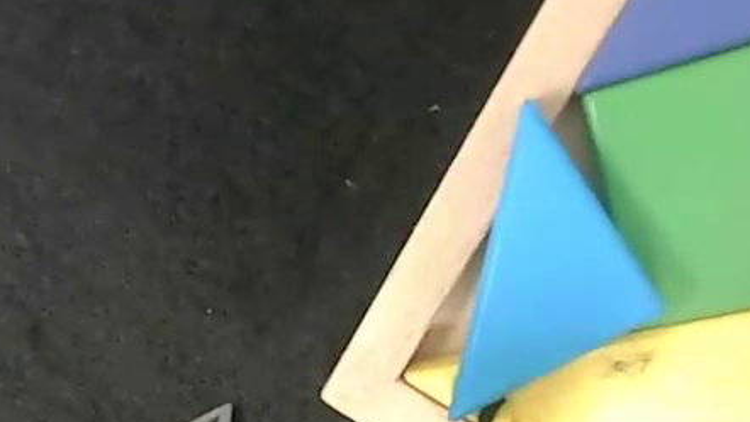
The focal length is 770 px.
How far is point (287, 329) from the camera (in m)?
0.14
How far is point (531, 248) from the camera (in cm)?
11.0
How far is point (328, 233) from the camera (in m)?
0.13
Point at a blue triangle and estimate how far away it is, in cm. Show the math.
Pixel: (564, 287)
Endpoints: (486, 259), (661, 301)
Apparent span = √((661 - 486)² + (301 - 259)²) = 180 px
Real span ≈ 2.5 cm
Depth = focal length × real span / apparent span = 770 × 2.5 / 180 = 10.7 cm
